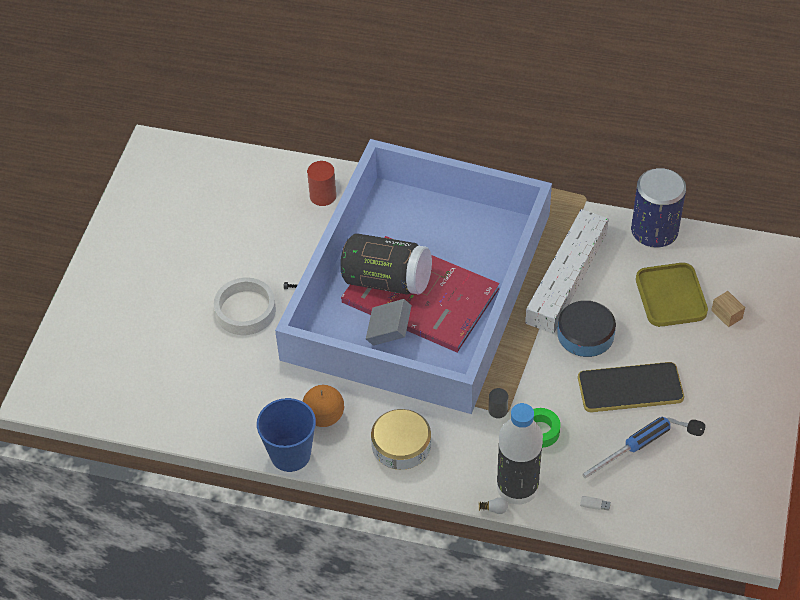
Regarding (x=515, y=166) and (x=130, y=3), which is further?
(x=130, y=3)

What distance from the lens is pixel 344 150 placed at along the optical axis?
3.857m

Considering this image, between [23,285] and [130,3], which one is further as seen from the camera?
[130,3]

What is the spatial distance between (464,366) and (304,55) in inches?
72.70

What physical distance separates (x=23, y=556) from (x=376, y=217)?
756 millimetres

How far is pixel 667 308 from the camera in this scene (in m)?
2.444

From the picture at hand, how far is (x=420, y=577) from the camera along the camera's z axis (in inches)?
79.47

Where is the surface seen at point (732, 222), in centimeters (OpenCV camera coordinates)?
(75.8, -17.7, 369.2)

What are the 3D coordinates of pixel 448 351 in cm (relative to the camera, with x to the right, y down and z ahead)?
(7.2, 7.7, 240.5)

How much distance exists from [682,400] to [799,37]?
198.6 centimetres

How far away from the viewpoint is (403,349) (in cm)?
240.9

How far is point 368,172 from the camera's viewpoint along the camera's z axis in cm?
256.2

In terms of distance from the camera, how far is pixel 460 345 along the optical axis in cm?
241.0

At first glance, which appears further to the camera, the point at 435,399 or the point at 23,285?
the point at 23,285

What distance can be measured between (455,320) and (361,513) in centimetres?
93.1

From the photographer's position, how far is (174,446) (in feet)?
7.604

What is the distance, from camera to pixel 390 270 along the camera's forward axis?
2.405 m

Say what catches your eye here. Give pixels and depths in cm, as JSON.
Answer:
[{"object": "box", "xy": [388, 322], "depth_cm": 237.8}, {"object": "cup", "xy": [287, 433], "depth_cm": 231.0}]
